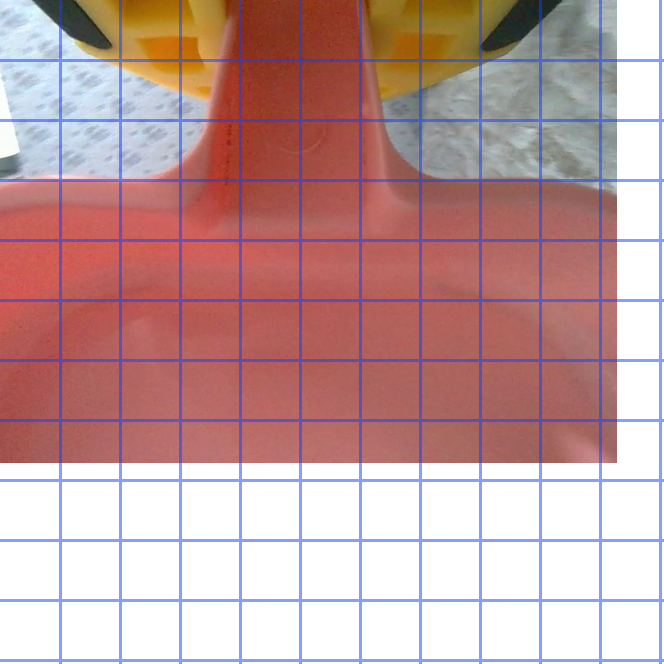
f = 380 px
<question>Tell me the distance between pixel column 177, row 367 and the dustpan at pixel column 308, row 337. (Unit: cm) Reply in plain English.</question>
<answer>About 2.7 cm apart.</answer>
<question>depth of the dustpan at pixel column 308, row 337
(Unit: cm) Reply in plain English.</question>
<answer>7.8 cm or so.</answer>
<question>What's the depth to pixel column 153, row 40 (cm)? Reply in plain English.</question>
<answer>That's 6.8 cm.</answer>
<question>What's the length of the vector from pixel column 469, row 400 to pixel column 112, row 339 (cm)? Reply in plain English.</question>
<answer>Roughly 7.4 cm.</answer>
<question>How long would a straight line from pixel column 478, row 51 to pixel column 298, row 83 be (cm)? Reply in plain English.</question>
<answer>Best guess: 3.2 cm.</answer>
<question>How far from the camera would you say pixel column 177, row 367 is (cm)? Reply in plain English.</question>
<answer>I'd say 7.7 cm.</answer>
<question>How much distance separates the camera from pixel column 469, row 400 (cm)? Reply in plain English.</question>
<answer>7.5 cm or so.</answer>
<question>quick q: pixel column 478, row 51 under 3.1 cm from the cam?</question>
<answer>Nope</answer>
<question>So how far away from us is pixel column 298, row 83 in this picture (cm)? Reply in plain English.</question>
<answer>It's roughly 5.9 cm from the lens.</answer>
